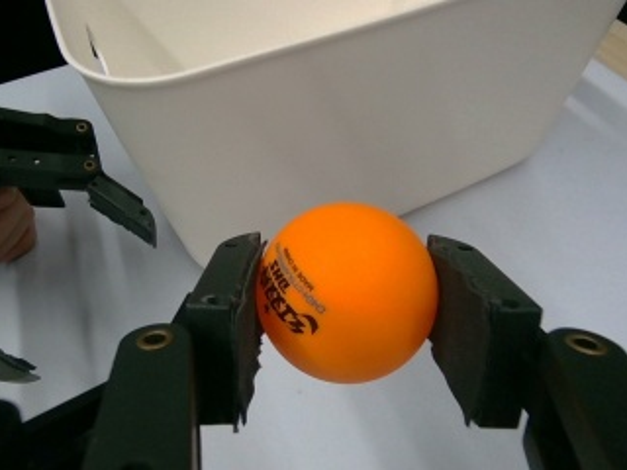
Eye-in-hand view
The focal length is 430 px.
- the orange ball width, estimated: 3.2 cm
